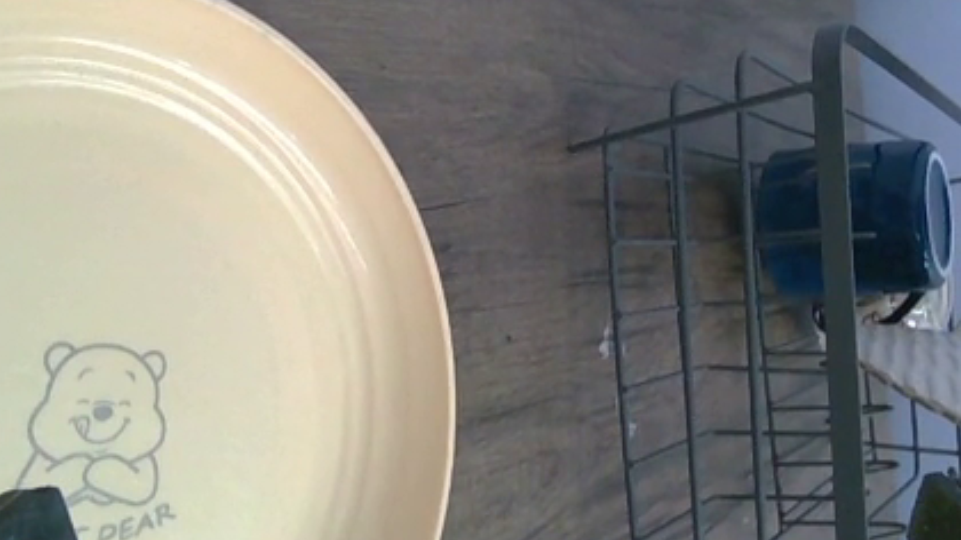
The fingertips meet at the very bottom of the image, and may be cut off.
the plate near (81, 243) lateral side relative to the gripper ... Left.
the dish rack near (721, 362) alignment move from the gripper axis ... Right: 0.130 m and down: 0.214 m.
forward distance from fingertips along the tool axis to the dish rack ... 0.345 m.
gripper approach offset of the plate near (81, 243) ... 0.106 m.
